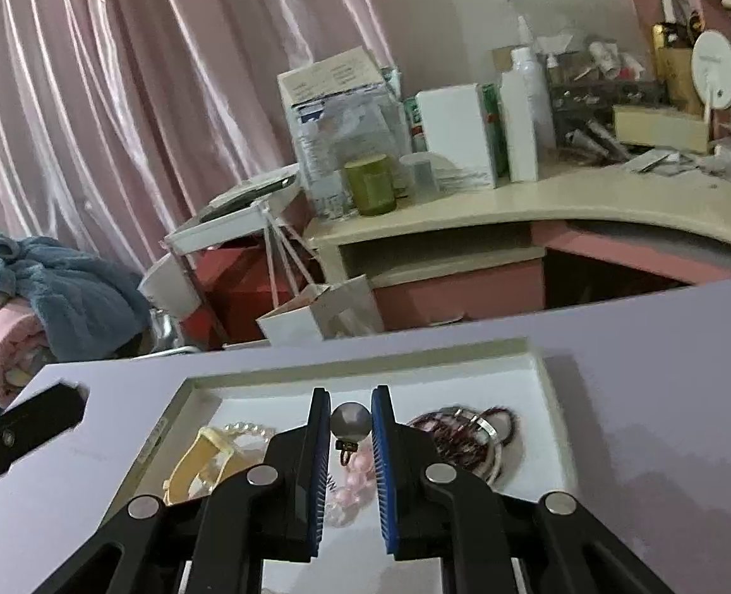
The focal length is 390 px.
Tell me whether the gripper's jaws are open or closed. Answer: The jaws are nearly closed, with a small silver ball held between their tips.
I want to know how far the surface at (x=529, y=507) is from the camera. In m, please. Roughly is fine. Answer: 0.07 m
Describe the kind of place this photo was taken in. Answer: A cluttered room indoors
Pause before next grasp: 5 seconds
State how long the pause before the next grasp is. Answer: 5 seconds
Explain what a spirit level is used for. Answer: A spirit level is used to check whether a surface is perfectly horizontal or vertical.
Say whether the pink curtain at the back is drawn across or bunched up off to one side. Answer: The pink curtain is drawn across, hanging in long folds.
What's the depth to the surface at (x=57, y=416) (m)? Roughly is fine. Answer: 0.11 m
Using depth, how far is the surface at (x=472, y=423) from the surface at (x=529, y=507) (m)? Roughly is fine. Answer: 0.17 m
